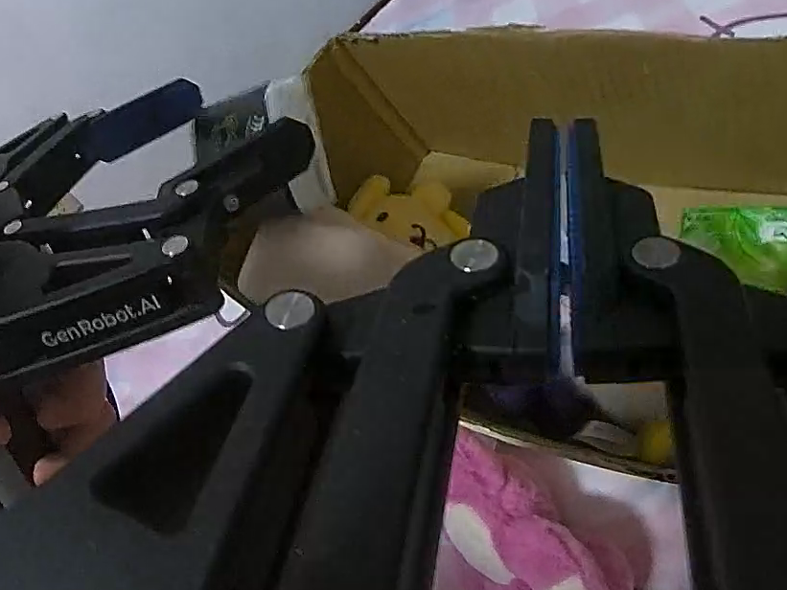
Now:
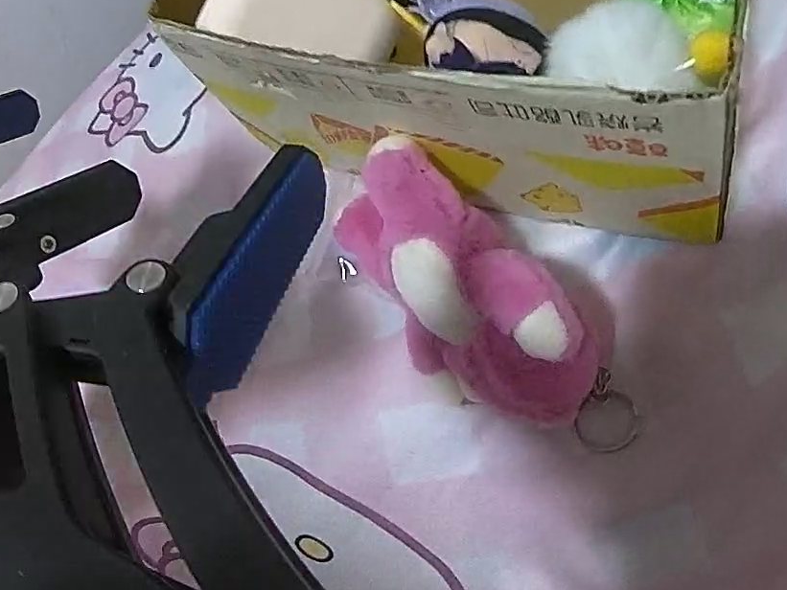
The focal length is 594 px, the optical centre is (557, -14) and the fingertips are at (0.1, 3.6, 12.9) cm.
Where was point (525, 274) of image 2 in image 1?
[555, 550]
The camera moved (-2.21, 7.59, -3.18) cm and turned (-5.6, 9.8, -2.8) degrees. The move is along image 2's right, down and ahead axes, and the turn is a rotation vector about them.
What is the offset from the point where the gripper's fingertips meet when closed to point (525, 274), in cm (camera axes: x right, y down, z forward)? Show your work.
Match in image 1: (555, 550)
Lens distortion: too large to triangulate
Depth by eye: about 16.9 cm
Right of the camera: about -1.0 cm
Down from the camera: about 9.0 cm
From the fingertips = (right, down, depth) - fingertips = (-1.0, 9.0, 16.9) - (0.1, 3.6, 12.9) = (-1.1, 5.4, 4.0) cm
Between the fingers? no
